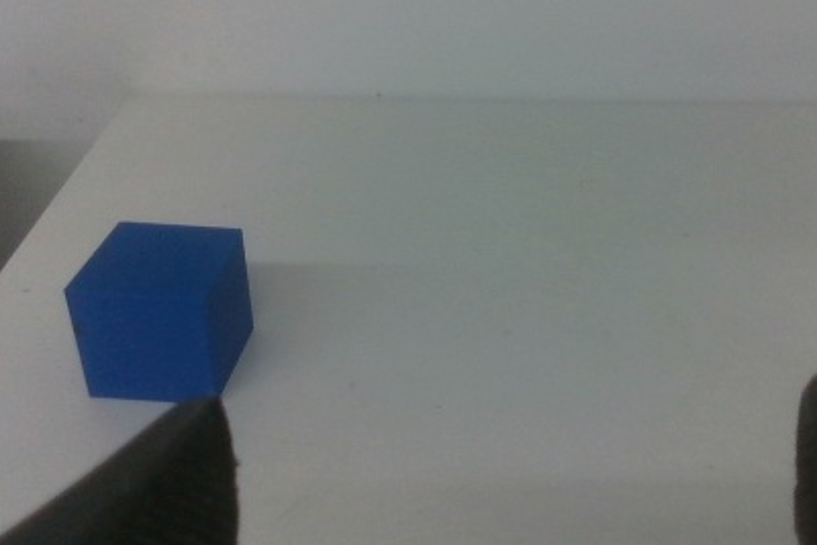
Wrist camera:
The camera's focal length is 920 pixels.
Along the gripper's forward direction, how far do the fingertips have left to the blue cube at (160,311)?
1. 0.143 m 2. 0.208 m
2. 0.208 m
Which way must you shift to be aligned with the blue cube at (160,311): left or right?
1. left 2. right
1. left
